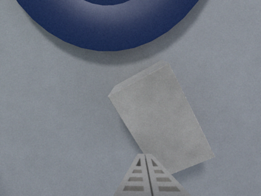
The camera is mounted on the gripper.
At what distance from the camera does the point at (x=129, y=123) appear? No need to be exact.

19 centimetres

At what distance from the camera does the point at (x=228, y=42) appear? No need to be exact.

21 centimetres

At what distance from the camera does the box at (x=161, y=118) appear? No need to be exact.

19 centimetres

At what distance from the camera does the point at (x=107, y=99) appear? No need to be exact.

24 centimetres

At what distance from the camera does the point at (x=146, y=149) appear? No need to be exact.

20 centimetres

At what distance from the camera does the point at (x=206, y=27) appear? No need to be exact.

20 centimetres

